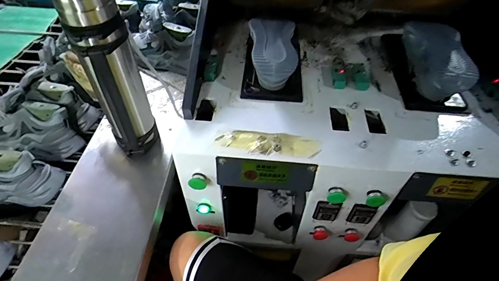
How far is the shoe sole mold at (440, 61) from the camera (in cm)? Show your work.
Edge pixels: (411, 21), (443, 100)
Real size ≈ 21.3 cm
Size in the image = √((443 - 411)² + (100 - 21)²) = 85 px
Focal length ≈ 300 px
Distance from the camera = focal length × real size / size in the image = 300 × 21.3 / 85 = 75.2 cm
